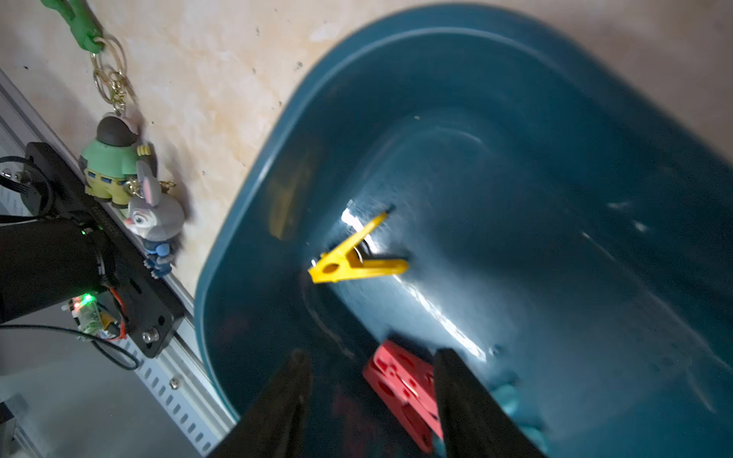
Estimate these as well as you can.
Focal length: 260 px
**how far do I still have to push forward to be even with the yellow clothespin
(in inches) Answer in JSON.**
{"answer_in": 2.0}

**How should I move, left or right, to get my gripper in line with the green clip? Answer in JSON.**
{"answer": "left"}

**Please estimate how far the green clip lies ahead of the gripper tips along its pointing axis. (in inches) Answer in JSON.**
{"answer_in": 6.0}

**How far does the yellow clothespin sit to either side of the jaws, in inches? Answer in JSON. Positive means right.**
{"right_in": -0.6}

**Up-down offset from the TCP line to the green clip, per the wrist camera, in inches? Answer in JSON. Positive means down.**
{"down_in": -5.0}

